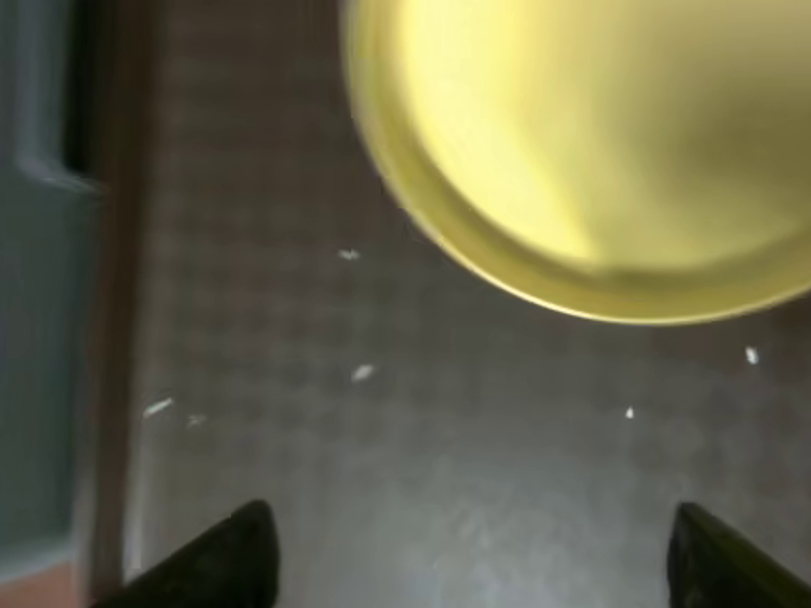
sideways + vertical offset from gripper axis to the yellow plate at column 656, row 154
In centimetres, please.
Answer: Right: 5.8 cm, then up: 4.3 cm
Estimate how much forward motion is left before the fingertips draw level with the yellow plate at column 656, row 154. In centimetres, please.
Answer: 12.3 cm
